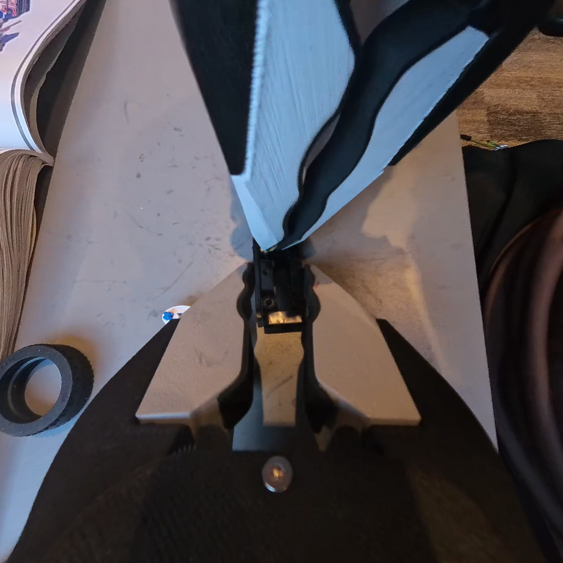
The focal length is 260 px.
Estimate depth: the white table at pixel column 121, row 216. The depth is 16.5 centimeters.
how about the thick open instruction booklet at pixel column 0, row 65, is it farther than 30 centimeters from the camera nope
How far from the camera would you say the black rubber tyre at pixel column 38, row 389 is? Its depth is about 13.6 centimeters.
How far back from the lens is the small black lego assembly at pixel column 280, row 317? Maybe 13.7 centimeters.
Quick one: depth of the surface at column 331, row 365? Roughly 7.6 centimeters.
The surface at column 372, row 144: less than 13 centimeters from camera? yep
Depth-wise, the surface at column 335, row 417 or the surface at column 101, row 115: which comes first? The surface at column 335, row 417 is in front.
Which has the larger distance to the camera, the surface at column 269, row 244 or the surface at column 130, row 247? The surface at column 130, row 247 is deeper.
